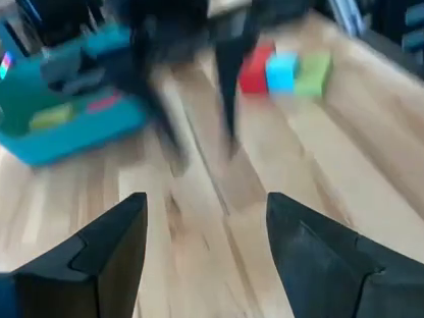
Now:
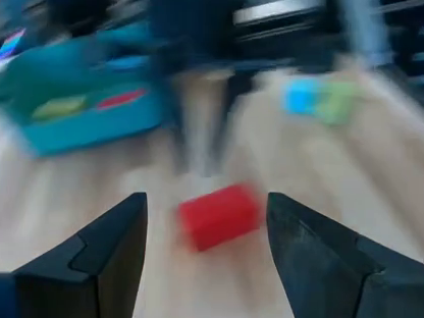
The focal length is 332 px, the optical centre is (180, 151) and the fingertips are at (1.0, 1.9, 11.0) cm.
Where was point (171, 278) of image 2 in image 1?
[171, 273]
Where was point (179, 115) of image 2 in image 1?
[164, 109]
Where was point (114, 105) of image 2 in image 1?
[99, 108]
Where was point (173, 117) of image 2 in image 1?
[158, 112]
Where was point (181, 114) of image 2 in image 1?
[166, 108]
